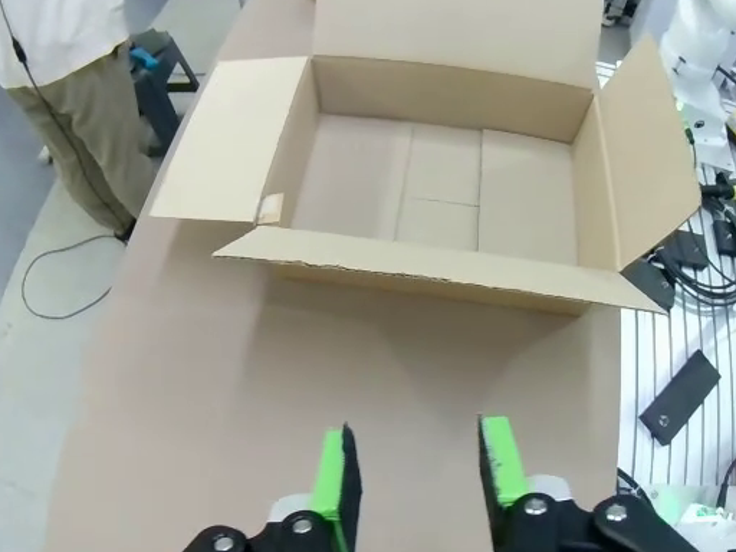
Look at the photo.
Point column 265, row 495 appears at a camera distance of 47.1 centimetres.
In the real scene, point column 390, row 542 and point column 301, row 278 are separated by 29.7 centimetres, point to point.
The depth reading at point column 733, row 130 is 82.6 centimetres.
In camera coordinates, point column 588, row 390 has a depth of 51.3 centimetres.
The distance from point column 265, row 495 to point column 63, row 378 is 124.2 centimetres.
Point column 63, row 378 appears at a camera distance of 138.6 centimetres.
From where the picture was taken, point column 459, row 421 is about 50.2 centimetres away.
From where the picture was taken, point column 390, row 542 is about 45.0 centimetres away.
